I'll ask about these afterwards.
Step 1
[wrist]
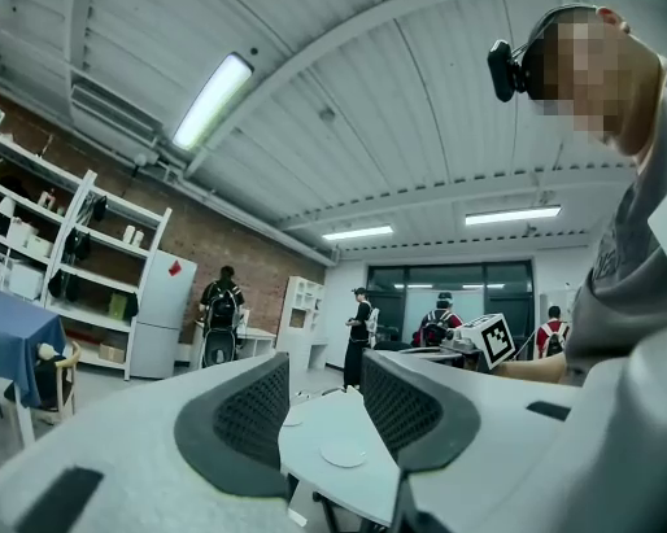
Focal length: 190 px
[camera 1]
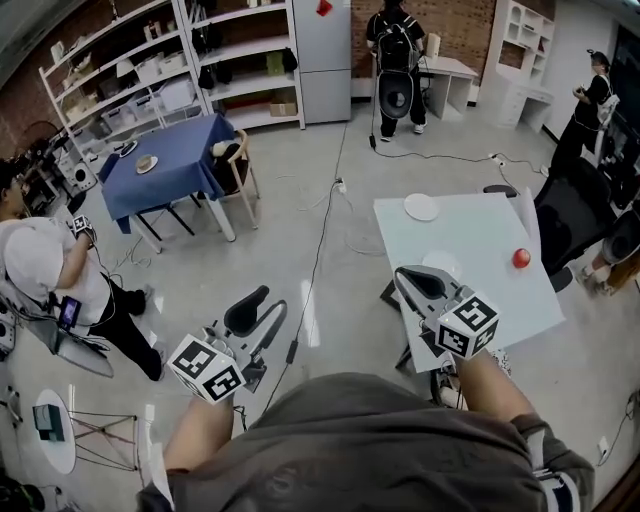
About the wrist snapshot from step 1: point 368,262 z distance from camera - 4.75m
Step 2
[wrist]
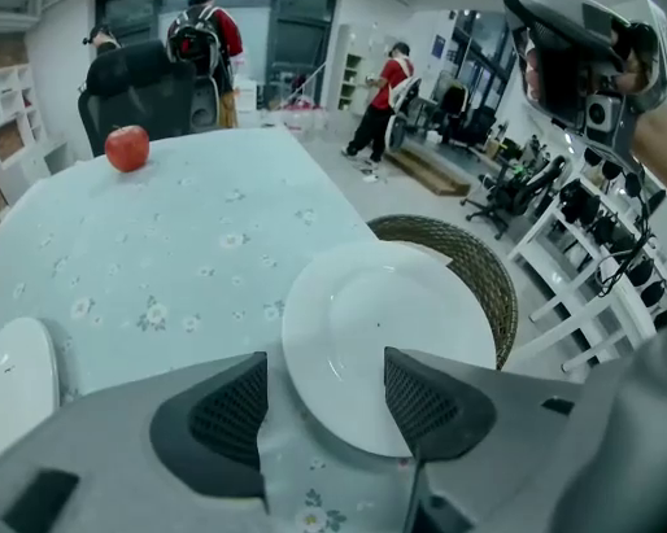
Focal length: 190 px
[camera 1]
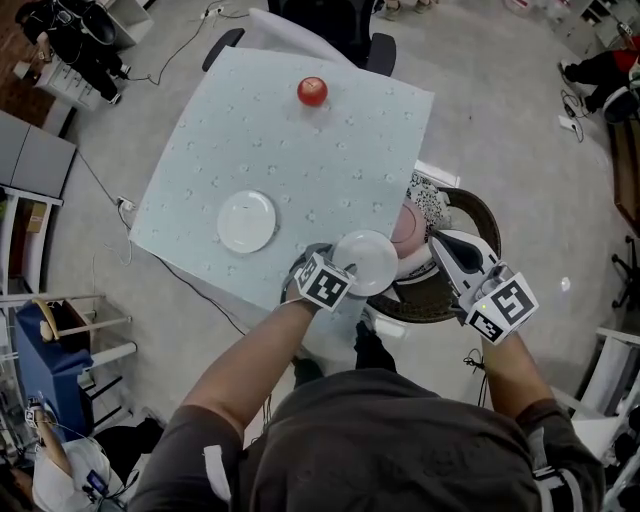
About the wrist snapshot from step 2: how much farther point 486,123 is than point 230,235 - 2.84m
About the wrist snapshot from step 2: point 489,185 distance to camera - 1.63m
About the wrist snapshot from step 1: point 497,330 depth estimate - 0.26m
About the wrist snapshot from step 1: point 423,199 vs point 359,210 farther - point 359,210
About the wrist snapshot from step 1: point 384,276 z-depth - 4.68m
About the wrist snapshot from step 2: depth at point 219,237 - 0.16m
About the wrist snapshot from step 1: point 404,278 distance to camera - 4.40m
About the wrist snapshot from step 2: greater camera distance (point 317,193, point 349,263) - point 317,193
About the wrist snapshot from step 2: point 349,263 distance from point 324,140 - 3.28m
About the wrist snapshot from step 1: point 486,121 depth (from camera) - 1.21m
